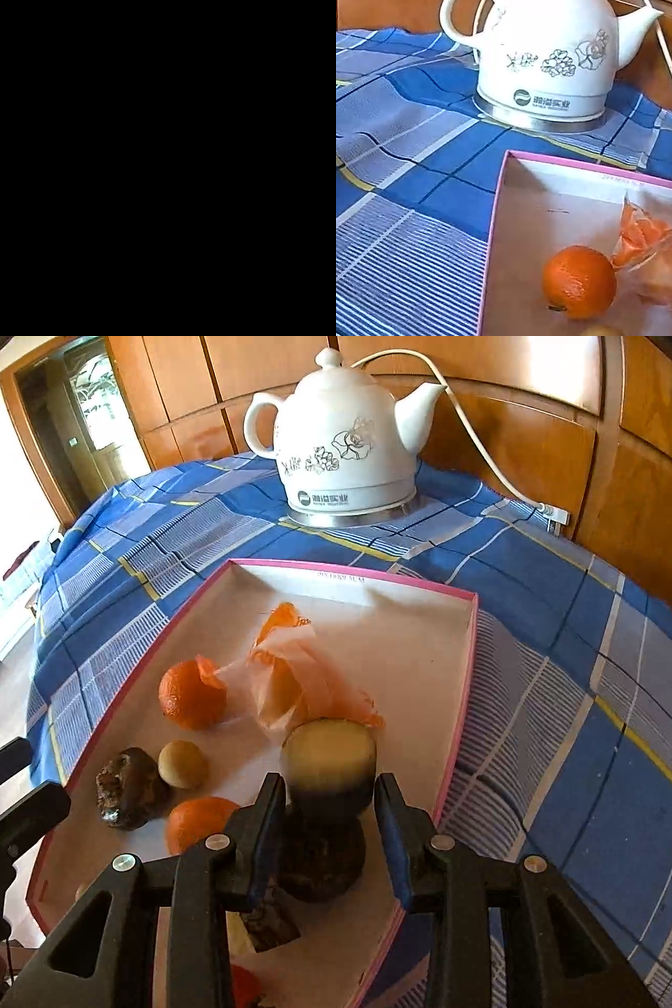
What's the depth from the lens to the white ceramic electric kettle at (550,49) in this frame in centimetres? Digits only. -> 35.6
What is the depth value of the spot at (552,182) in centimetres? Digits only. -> 29.4
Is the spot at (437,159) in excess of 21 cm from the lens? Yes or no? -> Yes.
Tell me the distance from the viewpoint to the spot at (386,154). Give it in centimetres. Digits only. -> 32.1
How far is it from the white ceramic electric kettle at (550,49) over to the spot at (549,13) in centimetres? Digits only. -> 3.7
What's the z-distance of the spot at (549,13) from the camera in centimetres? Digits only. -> 35.2
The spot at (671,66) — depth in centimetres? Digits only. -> 41.8
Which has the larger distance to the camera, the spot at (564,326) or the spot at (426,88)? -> spot at (426,88)
